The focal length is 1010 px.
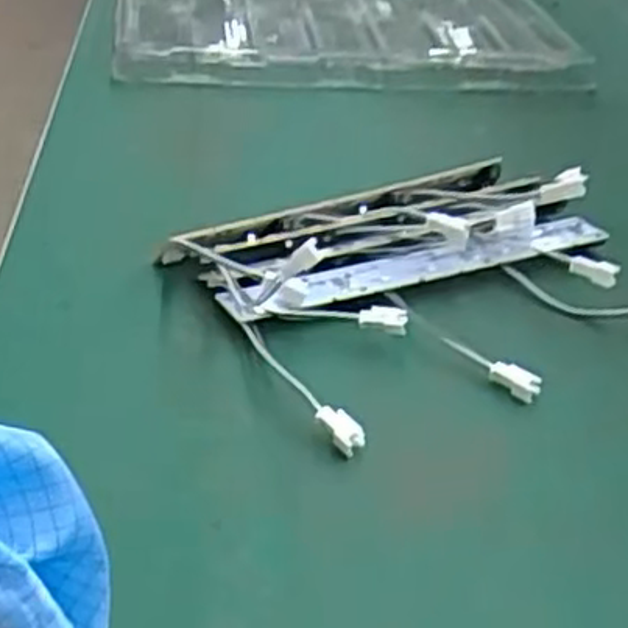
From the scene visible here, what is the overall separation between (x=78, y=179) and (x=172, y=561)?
37.5 cm

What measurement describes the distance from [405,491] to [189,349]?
4.40 inches

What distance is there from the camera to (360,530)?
13.10 inches

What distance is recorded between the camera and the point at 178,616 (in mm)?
298

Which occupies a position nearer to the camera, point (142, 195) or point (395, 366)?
point (395, 366)

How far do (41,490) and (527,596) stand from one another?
0.168 metres

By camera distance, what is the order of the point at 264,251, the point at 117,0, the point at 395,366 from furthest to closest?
the point at 117,0 → the point at 264,251 → the point at 395,366

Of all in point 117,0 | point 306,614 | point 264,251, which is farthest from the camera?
point 117,0

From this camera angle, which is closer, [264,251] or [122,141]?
[264,251]

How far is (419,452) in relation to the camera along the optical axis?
37.1 cm

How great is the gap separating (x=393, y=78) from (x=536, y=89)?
9.3 cm

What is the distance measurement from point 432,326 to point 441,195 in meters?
0.094

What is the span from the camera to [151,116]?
2.075 ft

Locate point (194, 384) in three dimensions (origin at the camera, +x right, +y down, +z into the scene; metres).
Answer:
(-0.047, 0.027, 0.392)

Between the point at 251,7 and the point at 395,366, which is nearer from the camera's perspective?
the point at 395,366

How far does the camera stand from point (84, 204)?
62.4cm

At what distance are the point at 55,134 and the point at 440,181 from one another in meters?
0.265

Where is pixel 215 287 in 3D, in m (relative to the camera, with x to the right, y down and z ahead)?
(-0.043, -0.011, 0.437)

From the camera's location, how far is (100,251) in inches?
24.56

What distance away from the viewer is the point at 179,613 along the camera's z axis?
299 mm

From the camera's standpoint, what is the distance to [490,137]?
635 millimetres

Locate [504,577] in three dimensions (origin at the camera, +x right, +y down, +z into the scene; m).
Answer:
(0.061, 0.084, 0.327)

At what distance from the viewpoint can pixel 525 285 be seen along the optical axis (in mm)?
463
